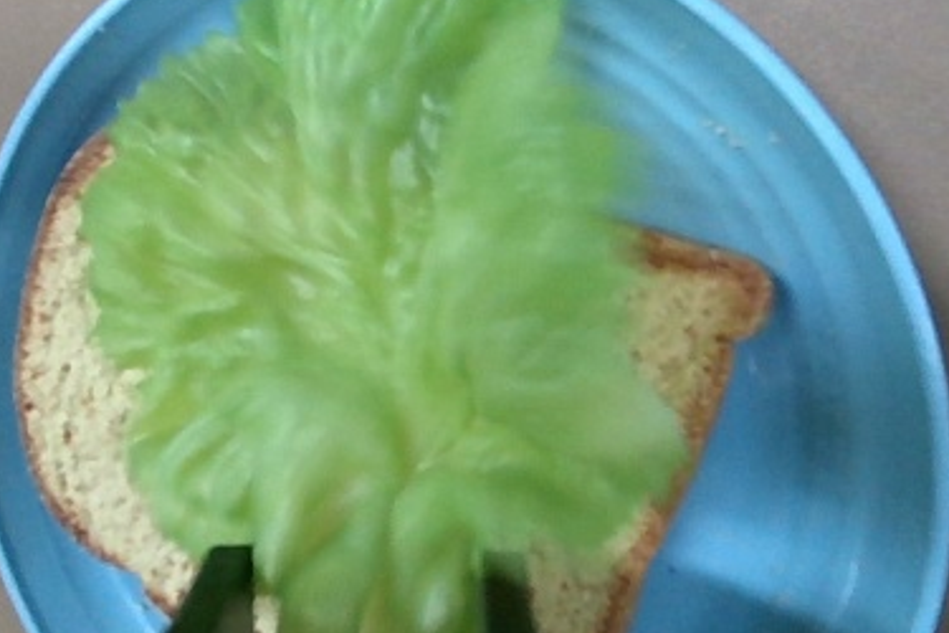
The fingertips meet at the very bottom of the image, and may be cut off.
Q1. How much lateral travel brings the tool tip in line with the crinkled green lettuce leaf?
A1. 2 mm right

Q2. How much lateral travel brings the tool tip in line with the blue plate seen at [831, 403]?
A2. 78 mm right

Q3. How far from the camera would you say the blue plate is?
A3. Around 163 mm

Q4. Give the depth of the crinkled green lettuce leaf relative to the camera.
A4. Around 156 mm

